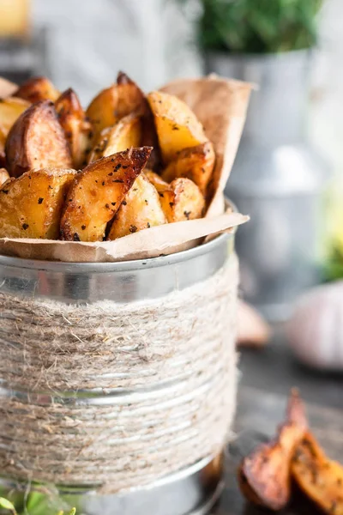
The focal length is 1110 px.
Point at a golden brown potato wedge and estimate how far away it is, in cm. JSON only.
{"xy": [274, 461], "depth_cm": 43.3}
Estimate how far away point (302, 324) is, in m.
0.595
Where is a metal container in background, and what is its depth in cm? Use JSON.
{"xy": [275, 182], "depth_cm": 66.5}
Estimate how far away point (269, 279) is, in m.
0.694
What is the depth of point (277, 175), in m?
0.666
